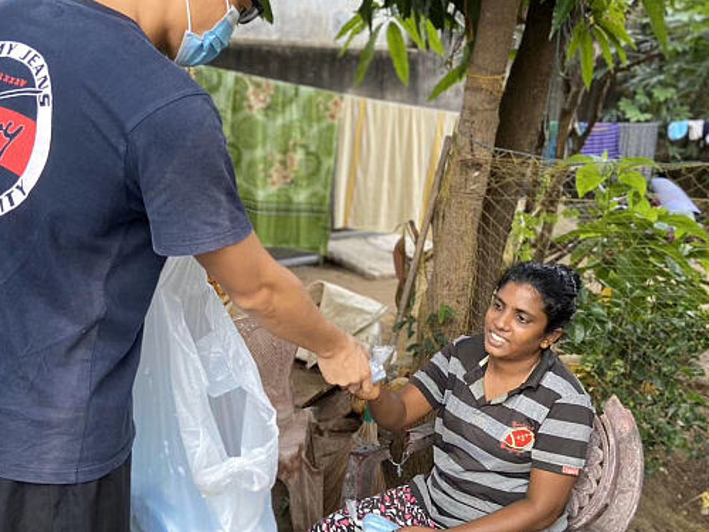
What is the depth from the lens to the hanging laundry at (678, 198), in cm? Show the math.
Edges: (650, 181), (697, 218)
Actual size across the line of sight ≈ 34.1 cm
Size in the image = sqrt((697 - 650)^2 + (218 - 181)^2) = 60 px
Focal length ≈ 780 px
Distance = focal length * actual size / size in the image = 780 * 34.1 / 60 = 443.3 cm
